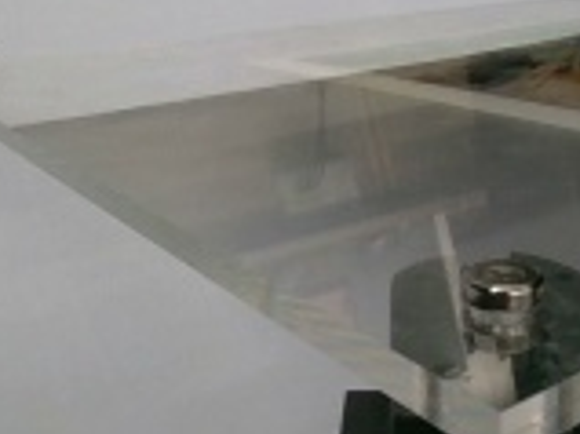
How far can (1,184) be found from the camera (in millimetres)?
230

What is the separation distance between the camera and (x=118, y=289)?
200 mm

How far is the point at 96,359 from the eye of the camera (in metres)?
0.182

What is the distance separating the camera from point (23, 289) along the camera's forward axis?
0.197 m

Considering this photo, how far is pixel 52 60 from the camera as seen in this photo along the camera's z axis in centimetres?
28.5

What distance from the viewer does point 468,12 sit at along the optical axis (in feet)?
1.202

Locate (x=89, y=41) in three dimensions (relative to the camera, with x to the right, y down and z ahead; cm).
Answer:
(-6.9, -6.1, 30.0)

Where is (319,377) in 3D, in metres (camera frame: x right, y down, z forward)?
(0.007, 0.038, 0.183)

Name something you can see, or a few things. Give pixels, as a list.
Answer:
- silver bolt (497, 293)

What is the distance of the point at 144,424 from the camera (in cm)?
16.9

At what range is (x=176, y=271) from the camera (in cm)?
20.7
